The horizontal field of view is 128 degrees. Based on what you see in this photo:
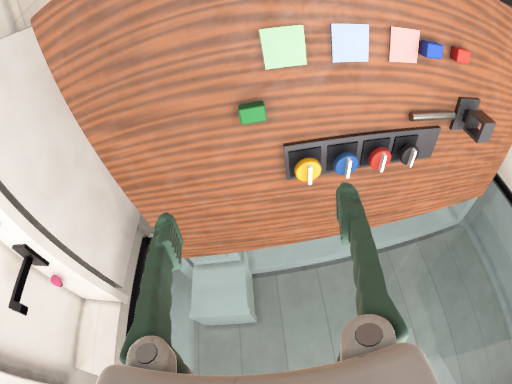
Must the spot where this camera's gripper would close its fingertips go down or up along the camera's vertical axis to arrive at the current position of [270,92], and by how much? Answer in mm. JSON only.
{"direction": "up", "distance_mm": 183}

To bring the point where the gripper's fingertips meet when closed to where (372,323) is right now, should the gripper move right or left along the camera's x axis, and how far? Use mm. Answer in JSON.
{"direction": "right", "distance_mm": 38}

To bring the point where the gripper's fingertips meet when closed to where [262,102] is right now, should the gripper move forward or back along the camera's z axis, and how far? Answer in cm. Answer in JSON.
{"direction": "forward", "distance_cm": 17.8}

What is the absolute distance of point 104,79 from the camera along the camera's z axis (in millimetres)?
294

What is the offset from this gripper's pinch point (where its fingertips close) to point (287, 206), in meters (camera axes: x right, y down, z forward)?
(0.080, 0.018, 0.396)

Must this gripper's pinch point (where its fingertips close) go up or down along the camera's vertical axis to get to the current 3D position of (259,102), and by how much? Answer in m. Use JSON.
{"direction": "up", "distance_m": 0.165}

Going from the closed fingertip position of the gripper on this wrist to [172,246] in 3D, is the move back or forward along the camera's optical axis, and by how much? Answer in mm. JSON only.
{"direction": "back", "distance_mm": 33}

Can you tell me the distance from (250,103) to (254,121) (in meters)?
0.031

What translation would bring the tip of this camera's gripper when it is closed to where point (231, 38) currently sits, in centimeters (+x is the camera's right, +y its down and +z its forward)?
(-3.6, -24.4, 10.6)

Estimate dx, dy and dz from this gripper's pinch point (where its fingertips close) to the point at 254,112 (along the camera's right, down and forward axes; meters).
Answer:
(-0.002, -0.146, 0.176)

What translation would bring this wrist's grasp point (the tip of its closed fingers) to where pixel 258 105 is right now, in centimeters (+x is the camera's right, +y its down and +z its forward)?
(0.4, -15.7, 17.2)

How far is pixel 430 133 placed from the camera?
41.1 cm

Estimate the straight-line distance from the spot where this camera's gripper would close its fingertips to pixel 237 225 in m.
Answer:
0.448

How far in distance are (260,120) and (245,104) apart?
0.037 m

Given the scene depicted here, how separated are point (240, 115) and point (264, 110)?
0.039m

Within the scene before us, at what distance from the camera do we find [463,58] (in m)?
0.258

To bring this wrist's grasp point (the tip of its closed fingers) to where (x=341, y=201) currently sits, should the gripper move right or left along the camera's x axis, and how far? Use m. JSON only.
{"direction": "right", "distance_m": 0.057}

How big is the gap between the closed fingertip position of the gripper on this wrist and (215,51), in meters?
0.266

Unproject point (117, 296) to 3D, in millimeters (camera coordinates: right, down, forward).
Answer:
(-779, 588, 1028)

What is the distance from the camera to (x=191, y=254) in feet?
2.359
